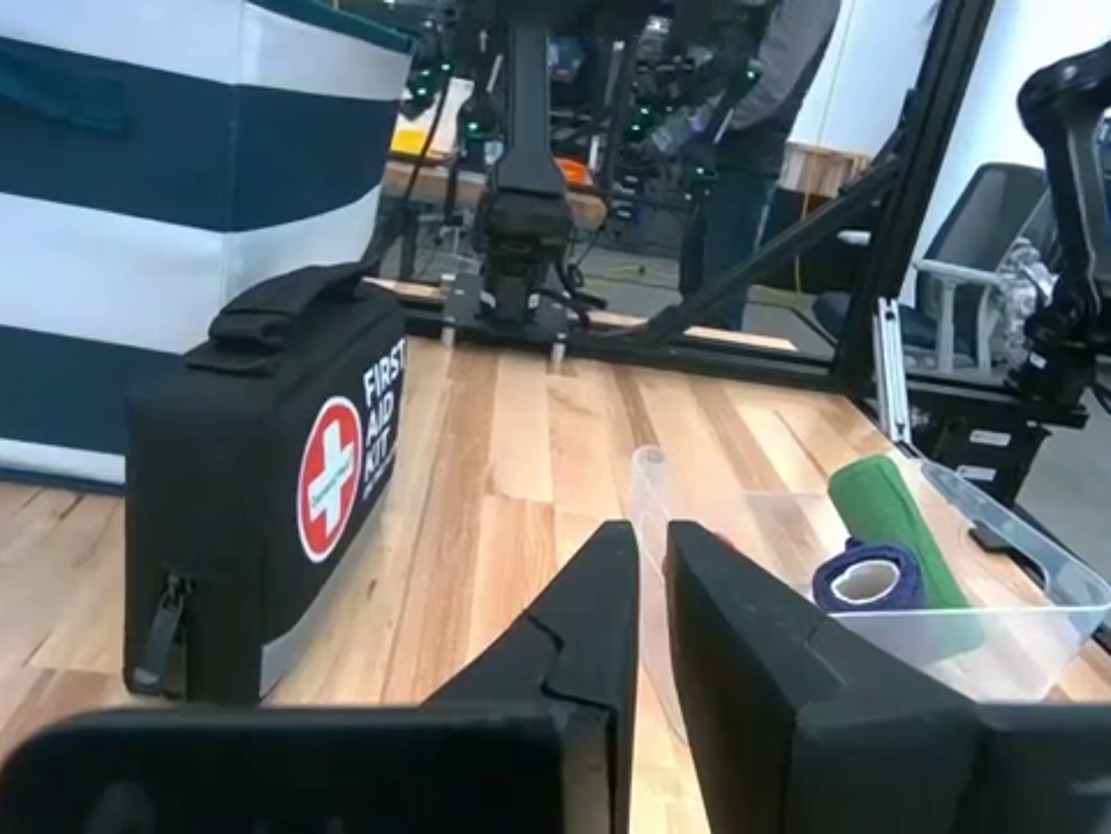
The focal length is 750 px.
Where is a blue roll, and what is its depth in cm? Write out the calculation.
Position in the image: (866, 580)
Endpoints: (812, 578), (919, 574)
Size in the image = sqrt((919 - 812)^2 + (578 - 574)^2) = 107 px
Real size: about 4.1 cm
Depth = focal length * real size / size in the image = 750 * 4.1 / 107 = 28.7 cm
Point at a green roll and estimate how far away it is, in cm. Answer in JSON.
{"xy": [871, 496], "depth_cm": 39.9}
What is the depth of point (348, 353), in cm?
31.7
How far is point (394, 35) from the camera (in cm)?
45.1
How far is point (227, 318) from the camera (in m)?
0.272
